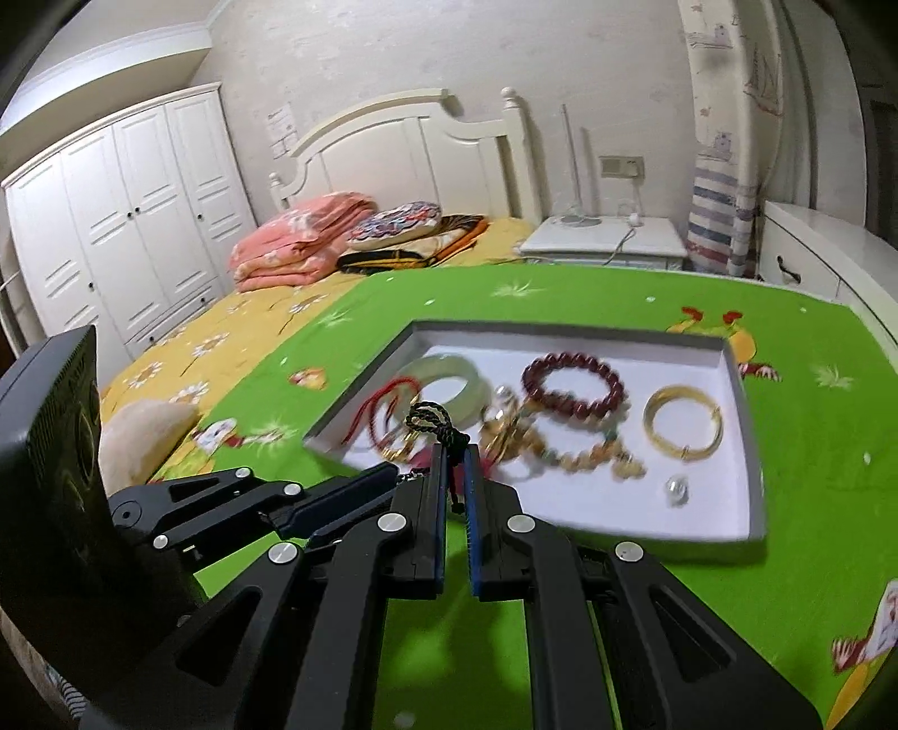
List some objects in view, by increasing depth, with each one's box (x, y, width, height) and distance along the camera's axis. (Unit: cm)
- white jewelry tray: [305, 321, 461, 223]; 14.8 cm
- gold bangle: [643, 385, 80, 77]; 21.4 cm
- pale green jade bangle: [395, 354, 96, 74]; 25.1 cm
- dark red bead bracelet: [522, 352, 104, 68]; 26.1 cm
- white nightstand: [520, 216, 167, 54]; 85.9 cm
- patterned pillow: [347, 201, 95, 50]; 111.3 cm
- pink folded quilt: [229, 192, 147, 89]; 126.6 cm
- pink folded quilt: [236, 236, 111, 56]; 128.8 cm

